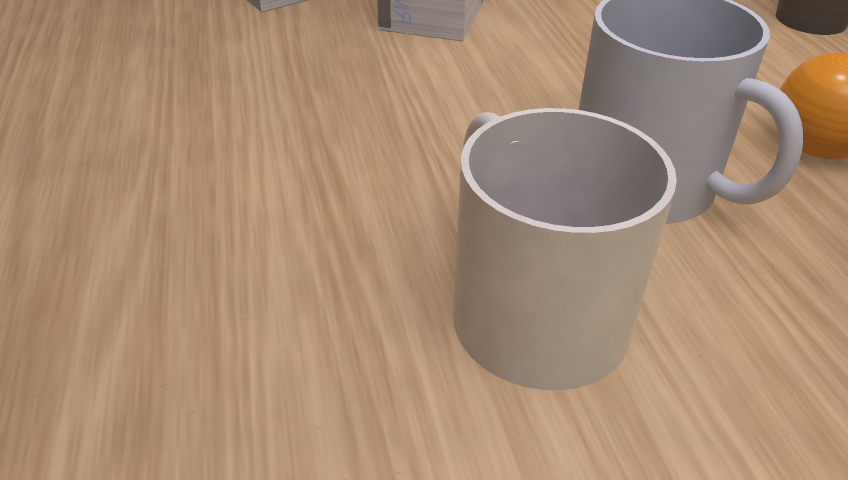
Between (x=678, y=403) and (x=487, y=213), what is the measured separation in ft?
0.388

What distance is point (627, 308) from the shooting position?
11.28 inches

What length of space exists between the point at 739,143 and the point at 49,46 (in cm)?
47.8

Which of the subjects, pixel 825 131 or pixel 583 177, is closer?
pixel 583 177

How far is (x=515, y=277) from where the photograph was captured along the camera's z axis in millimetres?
271

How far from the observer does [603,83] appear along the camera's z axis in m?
0.358

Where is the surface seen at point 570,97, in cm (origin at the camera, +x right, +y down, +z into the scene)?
(9.7, -9.4, 48.5)

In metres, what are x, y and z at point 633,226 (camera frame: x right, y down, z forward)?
(0.072, -0.005, 0.252)

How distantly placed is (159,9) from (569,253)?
458 millimetres

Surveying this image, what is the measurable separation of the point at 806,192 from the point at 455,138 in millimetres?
201

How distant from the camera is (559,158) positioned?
32.2cm

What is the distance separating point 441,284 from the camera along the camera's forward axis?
35.2cm

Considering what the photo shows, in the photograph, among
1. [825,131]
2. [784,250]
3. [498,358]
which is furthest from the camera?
[825,131]

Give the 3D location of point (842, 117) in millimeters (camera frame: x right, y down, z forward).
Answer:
(226, -66, 397)

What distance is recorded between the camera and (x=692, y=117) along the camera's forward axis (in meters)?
0.345

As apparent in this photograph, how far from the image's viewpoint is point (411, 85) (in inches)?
19.50

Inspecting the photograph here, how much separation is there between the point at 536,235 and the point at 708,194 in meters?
0.174

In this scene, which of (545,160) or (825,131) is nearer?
(545,160)

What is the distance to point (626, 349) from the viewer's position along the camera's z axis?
31.5cm

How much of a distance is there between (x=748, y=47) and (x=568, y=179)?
0.412ft

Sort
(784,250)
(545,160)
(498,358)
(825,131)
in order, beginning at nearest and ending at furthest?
(498,358), (545,160), (784,250), (825,131)

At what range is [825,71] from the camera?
404 mm
